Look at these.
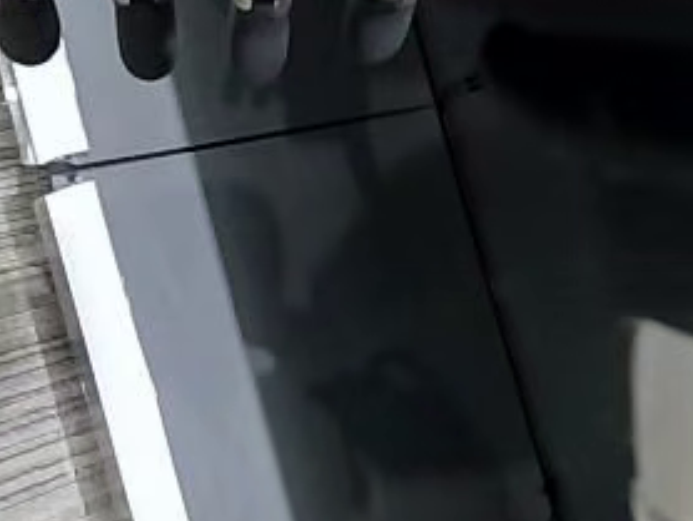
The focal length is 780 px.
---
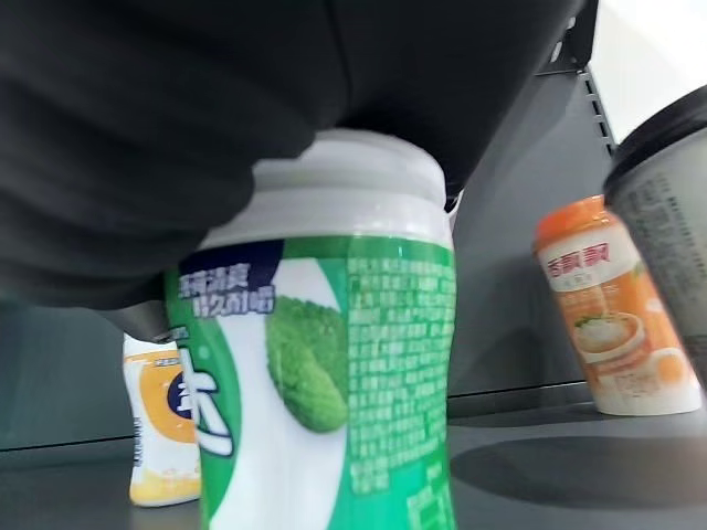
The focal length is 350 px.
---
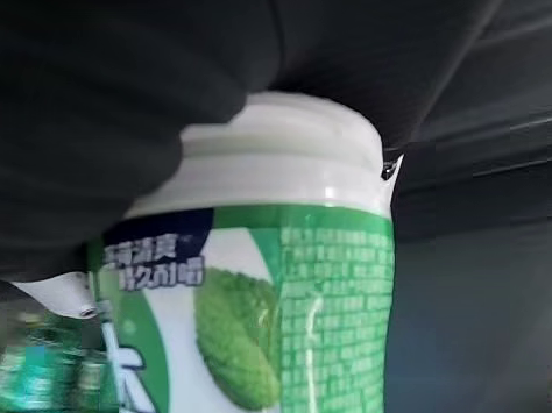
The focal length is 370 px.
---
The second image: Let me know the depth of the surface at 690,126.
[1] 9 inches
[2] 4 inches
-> [2]
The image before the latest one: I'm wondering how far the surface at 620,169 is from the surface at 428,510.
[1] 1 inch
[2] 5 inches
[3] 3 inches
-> [2]
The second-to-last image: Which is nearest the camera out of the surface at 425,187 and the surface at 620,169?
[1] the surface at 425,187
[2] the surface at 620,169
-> [1]
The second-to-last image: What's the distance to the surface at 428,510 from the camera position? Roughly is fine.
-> 3 inches.
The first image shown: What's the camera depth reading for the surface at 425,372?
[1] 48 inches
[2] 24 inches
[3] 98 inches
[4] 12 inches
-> [2]
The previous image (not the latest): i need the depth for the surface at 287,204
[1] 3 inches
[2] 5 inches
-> [1]
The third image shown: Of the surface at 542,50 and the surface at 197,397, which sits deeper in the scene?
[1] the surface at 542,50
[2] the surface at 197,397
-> [1]
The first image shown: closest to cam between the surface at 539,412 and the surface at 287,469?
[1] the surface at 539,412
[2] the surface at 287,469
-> [2]
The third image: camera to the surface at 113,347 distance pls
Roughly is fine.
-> 3 inches.
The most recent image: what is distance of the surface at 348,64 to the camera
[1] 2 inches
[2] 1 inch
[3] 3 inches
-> [3]
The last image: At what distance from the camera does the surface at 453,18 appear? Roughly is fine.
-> 3 inches.
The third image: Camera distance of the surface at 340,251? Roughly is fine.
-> 3 inches.
